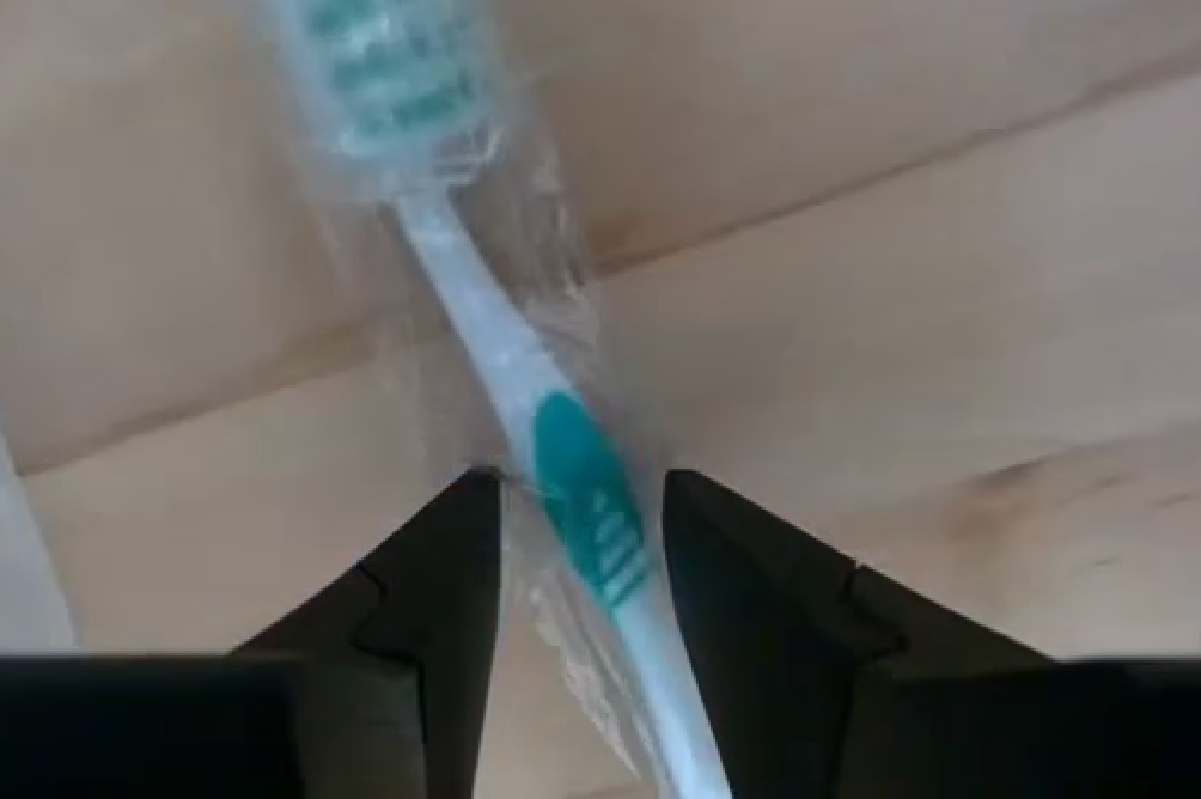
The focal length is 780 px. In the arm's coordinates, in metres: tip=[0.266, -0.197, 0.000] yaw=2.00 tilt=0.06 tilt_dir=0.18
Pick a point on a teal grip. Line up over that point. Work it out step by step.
Teal grip: pixel (587, 489)
Where the gripper would land: (584, 488)
Offset right in the image ~ 0.000 m
Offset up in the image ~ -0.001 m
Image right, in the arm's axes = (cos(yaw), sin(yaw)) = (cos(2.00), sin(2.00)) = (-0.416, 0.909)
Image up, in the arm's axes = (-sin(yaw), cos(yaw)) = (-0.909, -0.416)
Move = offset right * image right + offset up * image up = 0.000 * (-0.416, 0.909) + (-0.001) * (-0.909, -0.416) = (0.001, 0.000) m
Goal = tip + move = (0.266, -0.197) + (0.001, 0.000) = (0.267, -0.197) m
Length of the move = sqrt(0.001**2 + 0.000**2) = 0.001 m
Lined up before the move (within 0.02 m)? 0.001 < 0.02, so yes
